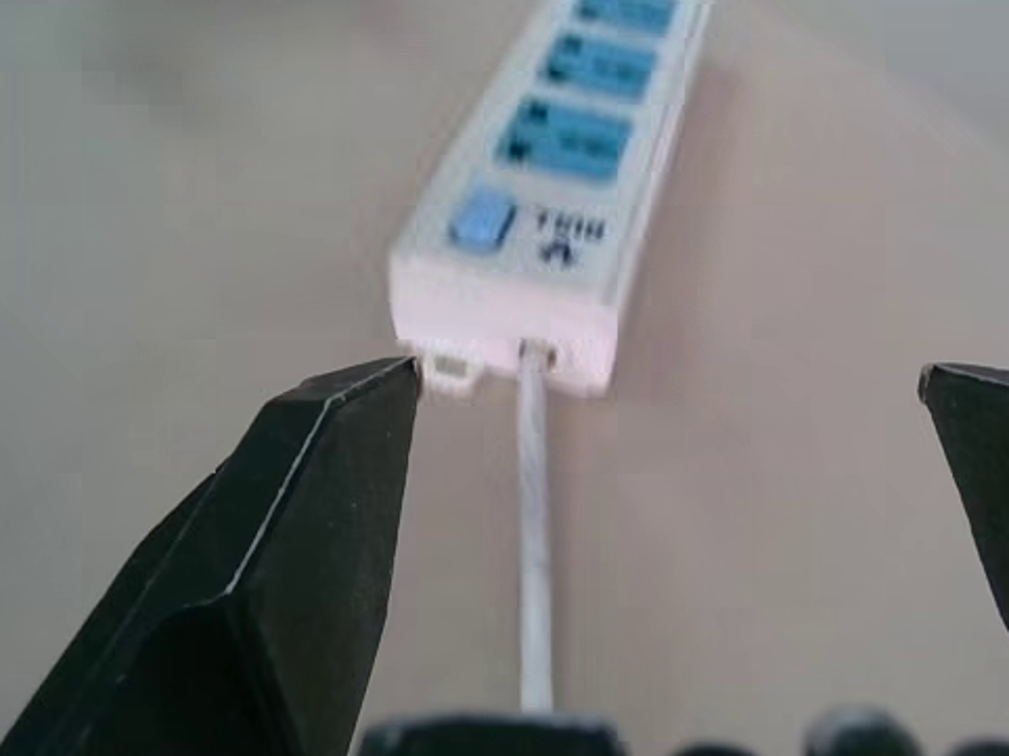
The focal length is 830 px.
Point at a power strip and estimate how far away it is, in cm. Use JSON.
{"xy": [518, 252], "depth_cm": 20.9}
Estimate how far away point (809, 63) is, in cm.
35.9
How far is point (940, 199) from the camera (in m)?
0.315
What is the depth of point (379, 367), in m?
0.094
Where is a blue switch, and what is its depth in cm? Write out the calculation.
Location: (484, 216)
Edges: (458, 207), (507, 232)
Size in the image = √((507 − 458)² + (232 − 207)²) = 55 px
True size ≈ 1.4 cm
Distance from the camera = focal length × true size / size in the image = 830 × 1.4 / 55 = 21.1 cm
